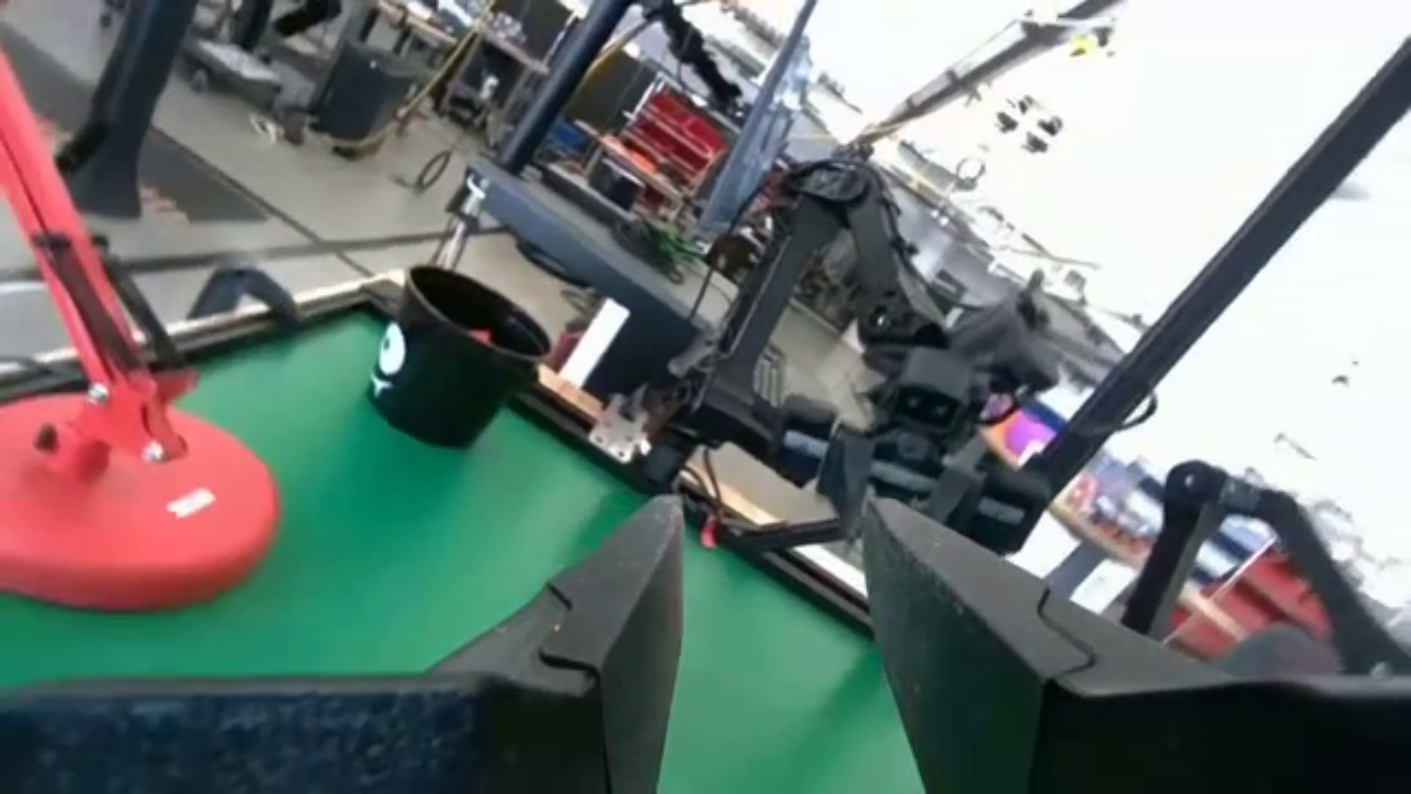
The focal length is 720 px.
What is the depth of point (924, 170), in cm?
432.8
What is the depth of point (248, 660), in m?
0.361
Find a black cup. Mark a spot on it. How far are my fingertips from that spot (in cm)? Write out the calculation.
Where the fingertips would meet: pixel (778, 529), depth ≈ 11.0 cm
Black cup: pixel (464, 349), depth ≈ 58.7 cm
Forward = object depth − fingertip depth = 58.7 − 11.0 = 47.7 cm
Right of the fingertips ≈ -21.4 cm
Down from the fingertips ≈ -6.4 cm
Distance = √(forward² + right² + down²) = √(47.7² + (-21.4)² + (-6.4)²) = 52.7 cm
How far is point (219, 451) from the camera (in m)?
0.427
